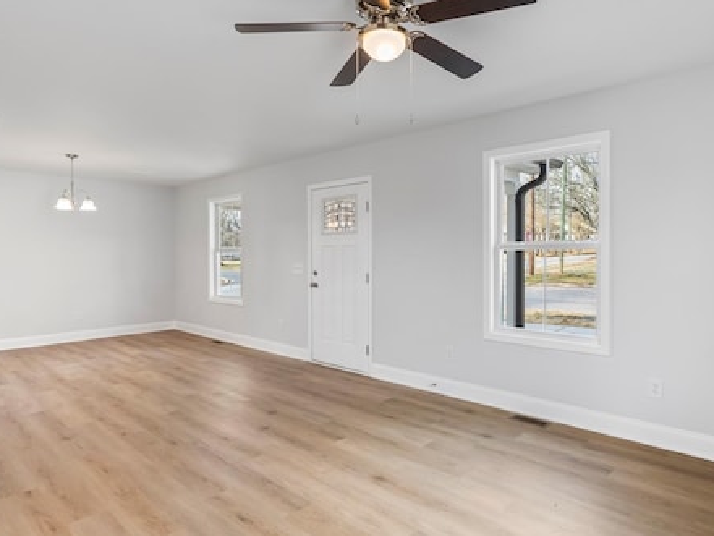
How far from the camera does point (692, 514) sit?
230 centimetres

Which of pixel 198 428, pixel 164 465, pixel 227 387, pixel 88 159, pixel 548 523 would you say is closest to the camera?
pixel 548 523

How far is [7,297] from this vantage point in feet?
21.4

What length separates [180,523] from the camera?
2.28 metres

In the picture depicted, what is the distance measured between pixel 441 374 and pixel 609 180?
223 centimetres

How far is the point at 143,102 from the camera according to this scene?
365 cm

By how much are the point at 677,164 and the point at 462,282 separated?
184cm

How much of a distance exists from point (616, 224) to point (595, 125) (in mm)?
756

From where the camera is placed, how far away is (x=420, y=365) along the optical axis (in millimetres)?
4497

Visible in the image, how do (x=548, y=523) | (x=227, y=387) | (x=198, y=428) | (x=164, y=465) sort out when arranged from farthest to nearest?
(x=227, y=387), (x=198, y=428), (x=164, y=465), (x=548, y=523)

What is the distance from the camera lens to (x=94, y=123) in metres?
4.21

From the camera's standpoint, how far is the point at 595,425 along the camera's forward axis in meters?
3.35

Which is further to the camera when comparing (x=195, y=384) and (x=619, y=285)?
(x=195, y=384)

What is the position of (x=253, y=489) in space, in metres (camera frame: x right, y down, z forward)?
(-0.58, 1.26, 2.60)

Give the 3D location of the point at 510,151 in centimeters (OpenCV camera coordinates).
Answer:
(130, -98, 377)

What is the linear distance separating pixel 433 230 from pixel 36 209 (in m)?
5.93

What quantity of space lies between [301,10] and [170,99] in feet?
5.70

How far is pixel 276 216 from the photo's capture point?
612 cm

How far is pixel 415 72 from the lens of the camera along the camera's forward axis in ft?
9.85

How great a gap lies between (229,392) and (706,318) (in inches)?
155

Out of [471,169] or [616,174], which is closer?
[616,174]

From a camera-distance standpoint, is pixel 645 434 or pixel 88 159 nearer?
pixel 645 434

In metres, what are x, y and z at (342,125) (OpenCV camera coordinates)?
(-0.13, -1.36, 4.29)
